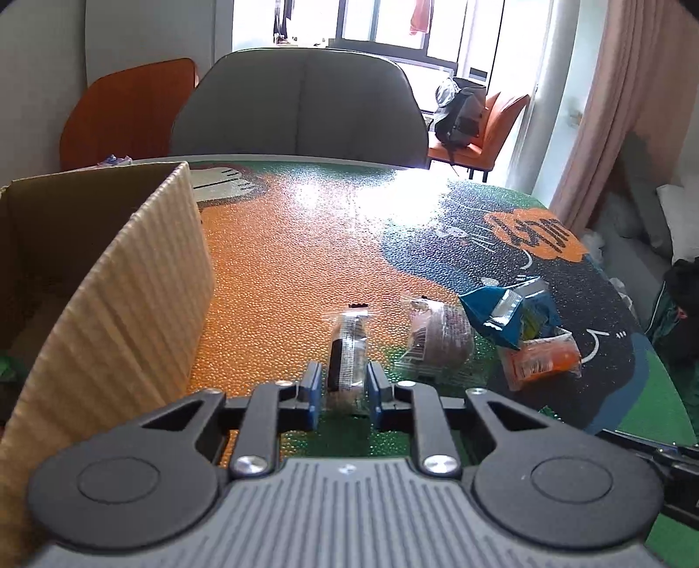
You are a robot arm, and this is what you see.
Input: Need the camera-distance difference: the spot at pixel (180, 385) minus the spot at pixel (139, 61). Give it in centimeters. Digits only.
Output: -47.5
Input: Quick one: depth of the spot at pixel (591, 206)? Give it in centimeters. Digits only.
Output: 136.0
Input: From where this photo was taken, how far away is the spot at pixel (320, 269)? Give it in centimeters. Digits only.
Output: 23.7
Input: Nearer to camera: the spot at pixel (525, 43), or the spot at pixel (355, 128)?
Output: spot at pixel (355, 128)
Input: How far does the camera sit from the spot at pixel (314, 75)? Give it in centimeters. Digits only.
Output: 51.7
